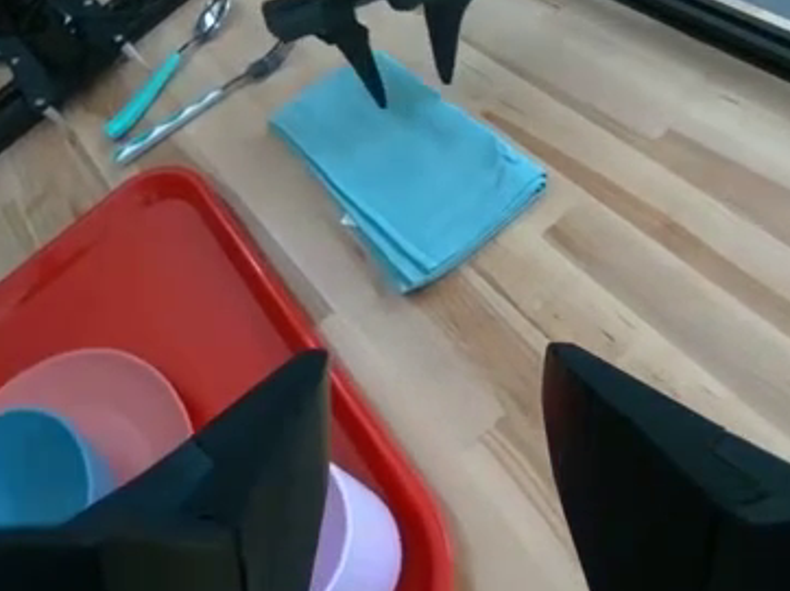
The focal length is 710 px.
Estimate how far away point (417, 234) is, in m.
0.48
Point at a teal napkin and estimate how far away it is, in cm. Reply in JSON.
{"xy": [428, 182], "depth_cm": 50.6}
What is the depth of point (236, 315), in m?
0.51
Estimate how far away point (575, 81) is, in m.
0.51
